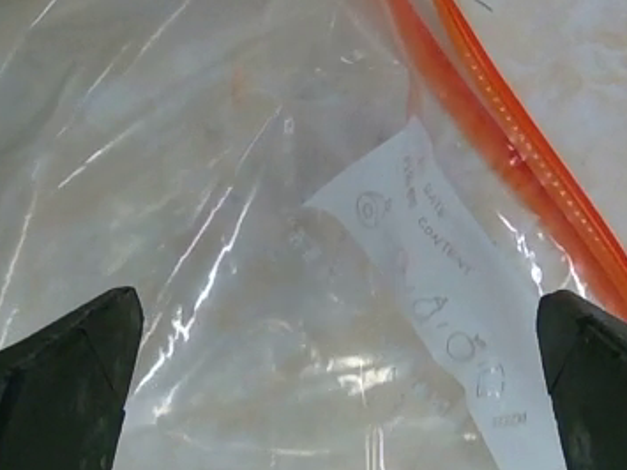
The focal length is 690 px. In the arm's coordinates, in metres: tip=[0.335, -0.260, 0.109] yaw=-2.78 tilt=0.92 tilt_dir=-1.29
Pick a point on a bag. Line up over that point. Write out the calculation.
Bag: pixel (292, 325)
Going straight down, the gripper lands at: (317, 287)
Gap right in the picture ≈ -0.009 m
Gap up in the picture ≈ -0.014 m
Picture right, in the arm's axes = (cos(yaw), sin(yaw)) = (cos(-2.78), sin(-2.78)) = (-0.935, -0.354)
Picture up, in the arm's axes = (-sin(yaw), cos(yaw)) = (0.354, -0.935)
Move = gap right × picture right + gap up × picture up = -0.009 × (-0.935, -0.354) + (-0.014) × (0.354, -0.935) = (0.003, 0.016) m
New position = tip + move = (0.335, -0.260) + (0.003, 0.016) = (0.338, -0.244) m
Length of the move = √(0.003² + 0.016²) = 0.016 m
Already lined up (within 0.02 m)? 0.016 < 0.02, so yes
